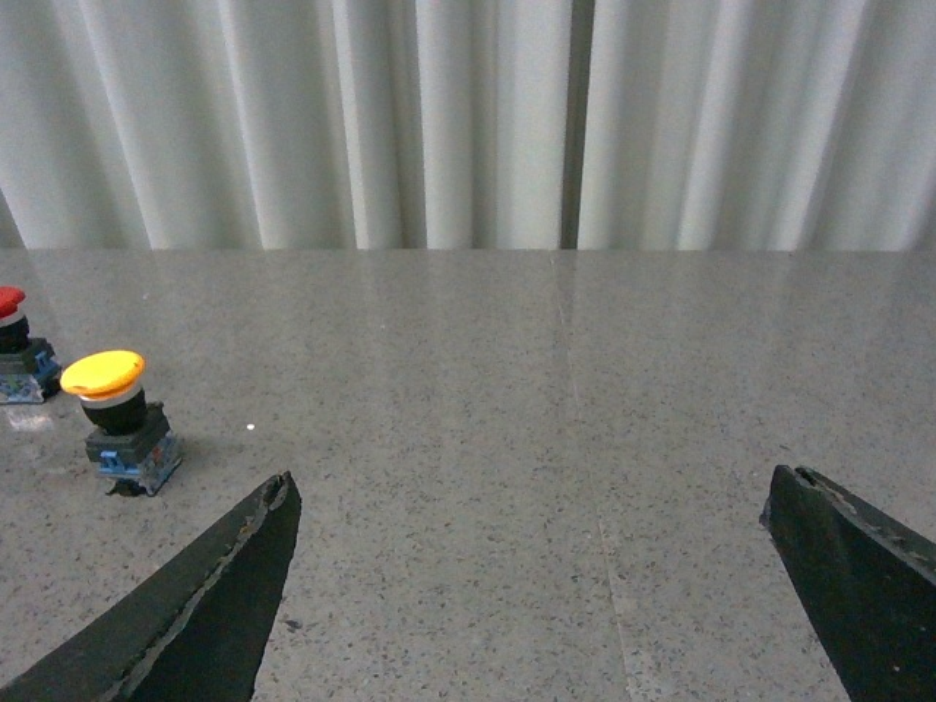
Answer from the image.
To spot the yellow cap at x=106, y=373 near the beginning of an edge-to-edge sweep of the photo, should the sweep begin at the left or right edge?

left

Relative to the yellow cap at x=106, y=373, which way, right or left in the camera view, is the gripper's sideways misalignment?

right

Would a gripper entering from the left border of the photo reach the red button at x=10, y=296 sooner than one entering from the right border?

yes

